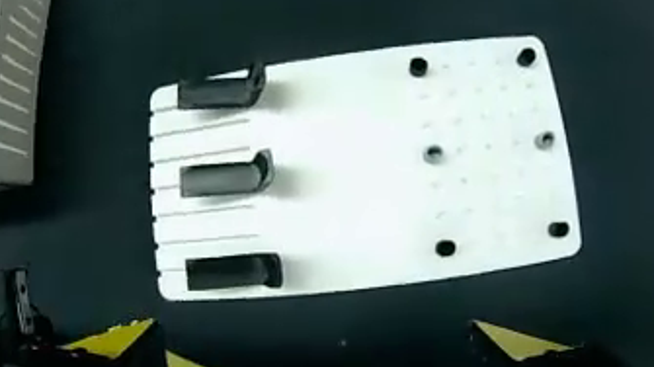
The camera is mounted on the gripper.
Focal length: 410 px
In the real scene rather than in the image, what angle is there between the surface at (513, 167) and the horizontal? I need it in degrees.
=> Roughly 1 degree.
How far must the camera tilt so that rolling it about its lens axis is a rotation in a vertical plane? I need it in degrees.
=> Roughly 80 degrees.
